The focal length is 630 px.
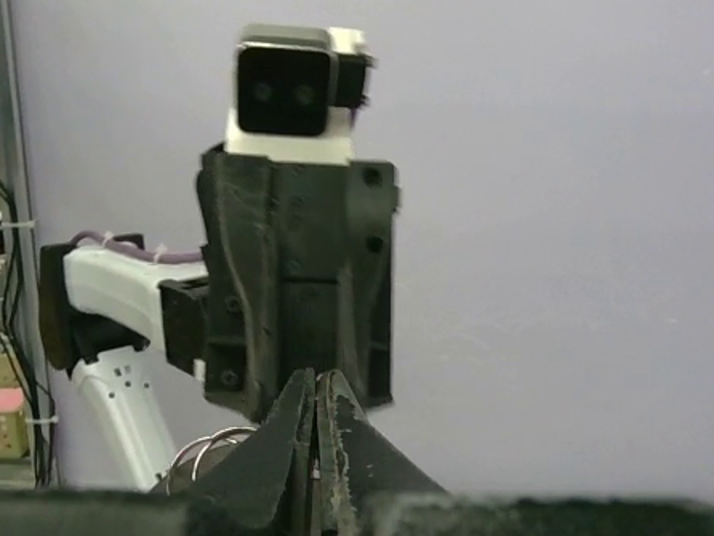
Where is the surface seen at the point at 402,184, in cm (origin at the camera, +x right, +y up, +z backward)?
(5.4, 9.9, -76.8)

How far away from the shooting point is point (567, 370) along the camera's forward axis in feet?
2.77

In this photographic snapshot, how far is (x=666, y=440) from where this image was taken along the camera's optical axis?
0.88 m

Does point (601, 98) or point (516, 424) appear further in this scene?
point (516, 424)

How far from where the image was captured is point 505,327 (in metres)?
0.82

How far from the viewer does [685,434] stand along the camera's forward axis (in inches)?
34.57

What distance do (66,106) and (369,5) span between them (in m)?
0.36

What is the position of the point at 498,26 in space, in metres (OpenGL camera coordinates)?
(0.159, 0.272, -0.731)

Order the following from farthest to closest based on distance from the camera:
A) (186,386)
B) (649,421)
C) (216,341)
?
1. (649,421)
2. (186,386)
3. (216,341)

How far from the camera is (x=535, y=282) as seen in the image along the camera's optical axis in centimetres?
81.0

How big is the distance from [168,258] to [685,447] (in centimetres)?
77.8

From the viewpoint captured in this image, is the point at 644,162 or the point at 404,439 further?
the point at 404,439

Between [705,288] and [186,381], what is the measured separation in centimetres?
68.5

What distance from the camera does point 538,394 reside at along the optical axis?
84.9 centimetres

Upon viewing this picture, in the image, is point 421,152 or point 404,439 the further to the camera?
point 404,439

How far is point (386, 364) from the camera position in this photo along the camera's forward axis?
0.26 metres

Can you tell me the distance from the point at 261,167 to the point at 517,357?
65.3cm

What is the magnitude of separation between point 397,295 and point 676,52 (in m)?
0.43

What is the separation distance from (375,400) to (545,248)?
0.60 metres

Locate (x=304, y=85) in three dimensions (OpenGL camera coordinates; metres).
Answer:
(-0.022, 0.077, -0.270)

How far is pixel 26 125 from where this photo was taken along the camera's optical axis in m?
0.72

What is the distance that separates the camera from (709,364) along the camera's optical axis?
85.3 centimetres

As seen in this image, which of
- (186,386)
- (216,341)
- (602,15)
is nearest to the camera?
(216,341)
